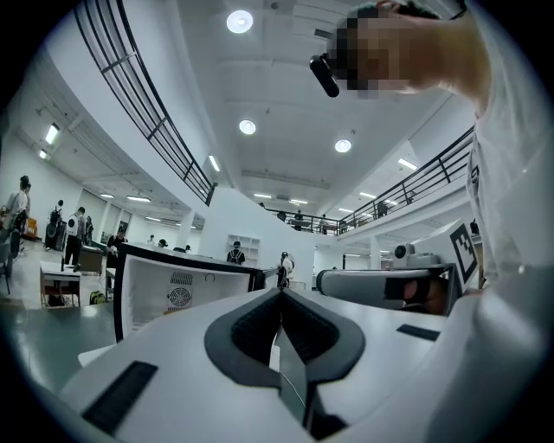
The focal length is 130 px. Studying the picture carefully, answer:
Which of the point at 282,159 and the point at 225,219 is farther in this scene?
the point at 282,159

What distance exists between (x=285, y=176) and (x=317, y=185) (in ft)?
5.056

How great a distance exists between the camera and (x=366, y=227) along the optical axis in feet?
13.236

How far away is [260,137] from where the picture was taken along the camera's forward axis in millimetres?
3995

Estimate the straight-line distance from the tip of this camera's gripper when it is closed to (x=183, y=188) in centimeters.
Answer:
396.6

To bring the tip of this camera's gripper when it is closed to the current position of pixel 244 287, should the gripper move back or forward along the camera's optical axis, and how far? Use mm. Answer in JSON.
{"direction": "forward", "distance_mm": 327}

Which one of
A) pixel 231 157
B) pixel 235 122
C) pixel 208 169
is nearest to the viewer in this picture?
pixel 235 122

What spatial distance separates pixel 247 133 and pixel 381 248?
6.156 metres

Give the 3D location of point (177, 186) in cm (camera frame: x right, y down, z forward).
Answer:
(-255.4, -91.6, 270.4)

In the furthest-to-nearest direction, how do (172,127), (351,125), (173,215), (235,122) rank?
(173,215), (235,122), (351,125), (172,127)

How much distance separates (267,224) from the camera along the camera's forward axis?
4.532 m

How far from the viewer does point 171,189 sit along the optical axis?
2.544 metres

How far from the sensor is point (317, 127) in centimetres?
340.6

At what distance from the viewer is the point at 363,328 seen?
0.146 feet

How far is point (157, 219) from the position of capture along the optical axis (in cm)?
392.4

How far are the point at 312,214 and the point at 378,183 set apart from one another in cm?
351.2

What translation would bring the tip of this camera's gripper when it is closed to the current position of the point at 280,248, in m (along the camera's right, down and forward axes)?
(0.009, 0.801, 4.161)

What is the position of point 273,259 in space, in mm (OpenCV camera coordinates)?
(-203, 1145, 4040)

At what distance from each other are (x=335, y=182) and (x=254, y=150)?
3.708 m

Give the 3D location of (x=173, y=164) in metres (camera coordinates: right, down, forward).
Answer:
(-2.632, -1.453, 2.561)

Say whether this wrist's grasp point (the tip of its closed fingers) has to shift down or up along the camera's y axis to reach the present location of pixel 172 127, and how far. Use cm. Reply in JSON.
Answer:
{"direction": "up", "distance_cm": 225.0}

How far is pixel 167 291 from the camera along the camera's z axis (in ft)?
1.275

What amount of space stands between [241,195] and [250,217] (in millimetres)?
1038

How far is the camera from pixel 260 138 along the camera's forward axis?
4.058 meters

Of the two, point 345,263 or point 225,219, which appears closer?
point 225,219

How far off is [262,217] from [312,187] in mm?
2945

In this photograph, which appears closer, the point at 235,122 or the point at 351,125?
the point at 351,125
